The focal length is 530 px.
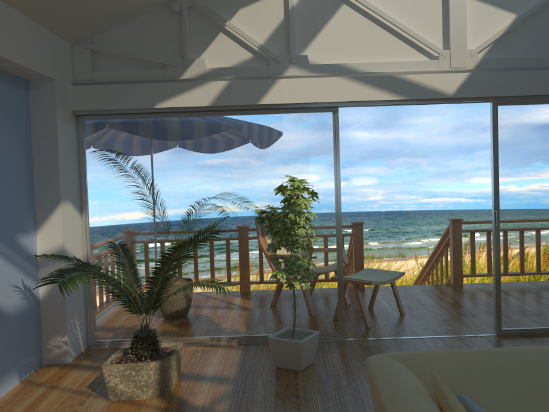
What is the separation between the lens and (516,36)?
4399 millimetres

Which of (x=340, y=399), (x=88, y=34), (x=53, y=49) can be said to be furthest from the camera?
(x=88, y=34)

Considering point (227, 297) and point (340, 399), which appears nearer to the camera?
point (340, 399)

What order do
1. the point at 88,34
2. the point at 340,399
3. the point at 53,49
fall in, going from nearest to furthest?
the point at 340,399, the point at 53,49, the point at 88,34

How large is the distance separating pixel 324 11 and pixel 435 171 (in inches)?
280

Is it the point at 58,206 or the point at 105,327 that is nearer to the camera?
the point at 58,206

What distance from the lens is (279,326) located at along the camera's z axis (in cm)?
459

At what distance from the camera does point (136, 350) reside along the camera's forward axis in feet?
11.6

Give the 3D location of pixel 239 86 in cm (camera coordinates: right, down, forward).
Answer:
(-29, -98, 437)

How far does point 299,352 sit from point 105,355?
5.49 feet

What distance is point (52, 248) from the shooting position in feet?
13.7

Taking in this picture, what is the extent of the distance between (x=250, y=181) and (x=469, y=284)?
3525 mm

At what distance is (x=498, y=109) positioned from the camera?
4.41 meters

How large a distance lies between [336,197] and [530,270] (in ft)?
5.73

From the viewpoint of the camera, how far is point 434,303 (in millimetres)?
5683

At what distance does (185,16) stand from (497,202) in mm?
3014

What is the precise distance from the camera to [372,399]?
7.08 feet

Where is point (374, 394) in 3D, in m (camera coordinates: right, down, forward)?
(0.38, 0.71, 2.03)

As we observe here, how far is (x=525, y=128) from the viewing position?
4.41 metres

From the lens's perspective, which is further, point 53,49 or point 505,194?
point 505,194

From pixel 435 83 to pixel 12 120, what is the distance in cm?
325

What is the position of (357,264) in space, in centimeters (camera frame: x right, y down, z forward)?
(101, 71, 649)

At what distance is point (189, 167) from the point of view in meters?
4.53
